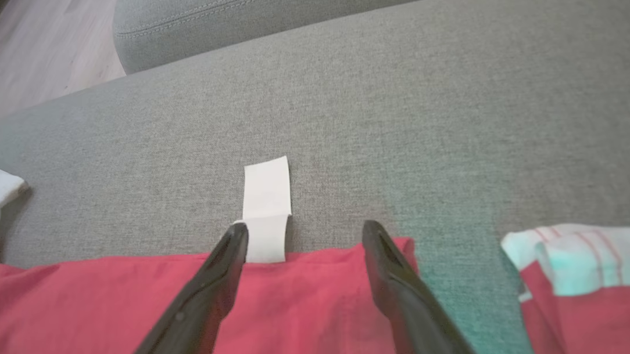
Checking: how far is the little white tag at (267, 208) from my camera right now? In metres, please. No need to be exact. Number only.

0.14

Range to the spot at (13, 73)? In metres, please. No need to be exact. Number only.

1.21

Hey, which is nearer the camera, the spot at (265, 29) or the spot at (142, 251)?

spot at (142, 251)

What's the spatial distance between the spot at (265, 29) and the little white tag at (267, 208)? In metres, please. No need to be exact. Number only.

0.27

